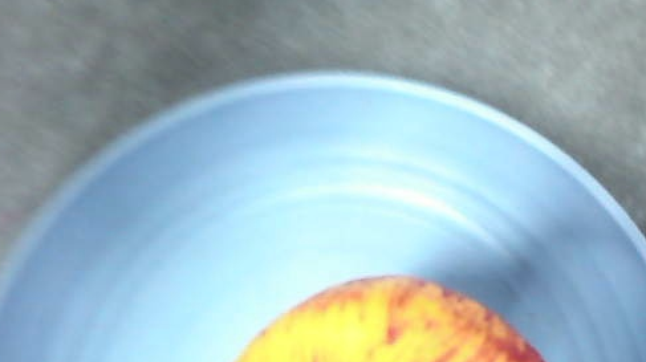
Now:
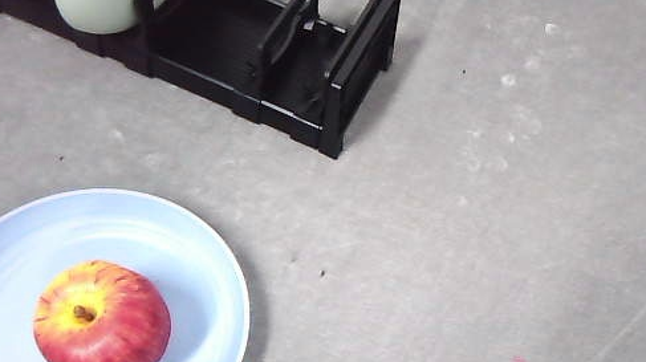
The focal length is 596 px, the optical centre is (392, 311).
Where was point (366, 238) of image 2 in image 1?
out of view
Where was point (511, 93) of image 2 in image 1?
out of view
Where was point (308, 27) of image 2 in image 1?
out of view
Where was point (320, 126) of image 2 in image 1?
out of view
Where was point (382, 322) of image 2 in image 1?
out of view
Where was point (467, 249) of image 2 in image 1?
out of view
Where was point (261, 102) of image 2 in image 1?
out of view
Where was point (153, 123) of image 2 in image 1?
out of view
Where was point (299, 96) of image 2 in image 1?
out of view
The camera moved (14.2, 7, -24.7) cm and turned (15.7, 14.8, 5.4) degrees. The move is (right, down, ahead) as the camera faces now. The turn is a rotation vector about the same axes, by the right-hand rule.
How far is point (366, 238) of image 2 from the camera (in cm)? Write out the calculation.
Match in image 1: out of view, so can't triangulate
Depth: about 46.4 cm
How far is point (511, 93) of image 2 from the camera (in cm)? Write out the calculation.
Match in image 1: out of view, so can't triangulate
Depth: about 53.9 cm
